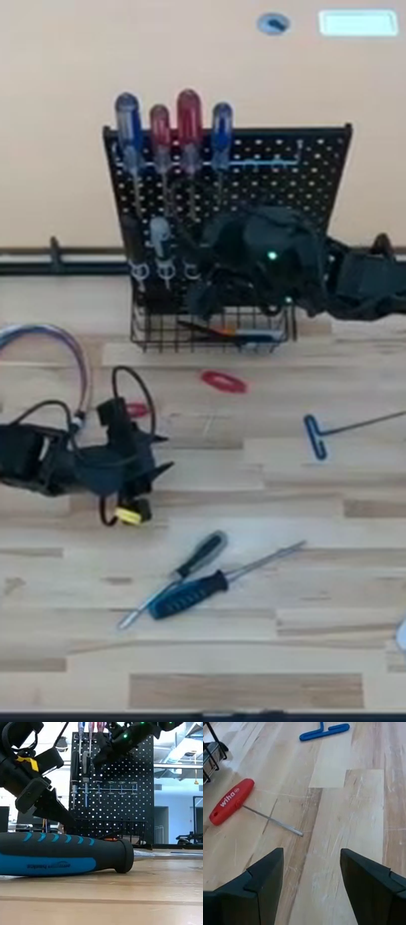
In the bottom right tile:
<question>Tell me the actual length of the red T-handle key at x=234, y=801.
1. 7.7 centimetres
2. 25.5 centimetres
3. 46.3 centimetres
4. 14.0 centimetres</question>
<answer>1</answer>
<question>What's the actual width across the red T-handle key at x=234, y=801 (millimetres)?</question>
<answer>26 millimetres</answer>
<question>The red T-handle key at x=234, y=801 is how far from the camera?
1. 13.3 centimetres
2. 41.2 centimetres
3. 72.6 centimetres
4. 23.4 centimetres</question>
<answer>4</answer>
